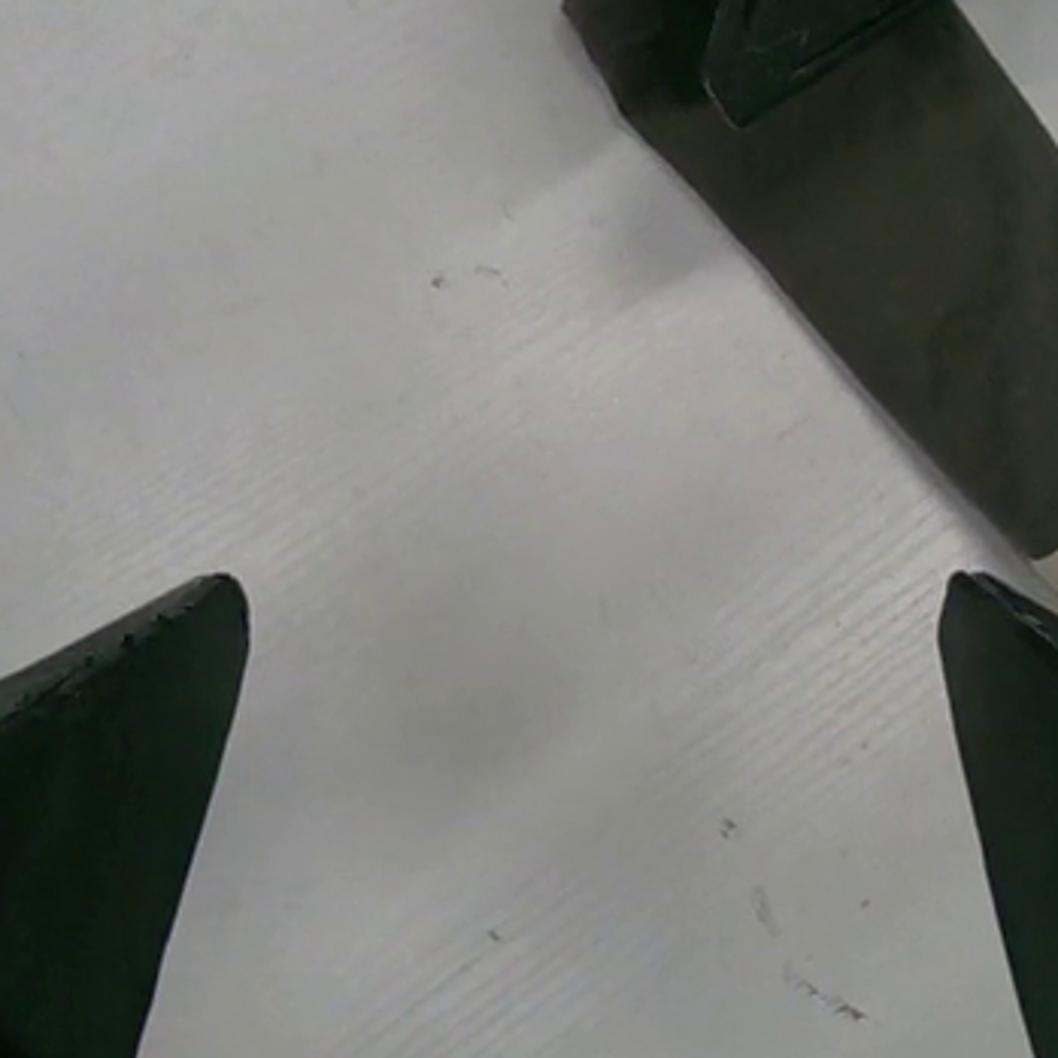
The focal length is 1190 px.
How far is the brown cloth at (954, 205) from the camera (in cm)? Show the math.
Physical span ≈ 8.1 cm
Endpoints: (816, 328), (1043, 127)
Span in pixels = sqrt((1043 - 816)^2 + (328 - 127)^2) = 303 px
Distance = focal length * physical span / span in pixels = 1190 * 8.1 / 303 = 31.8 cm
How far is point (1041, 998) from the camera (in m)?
0.114
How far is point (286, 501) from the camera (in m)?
0.286
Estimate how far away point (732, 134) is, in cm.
30.6
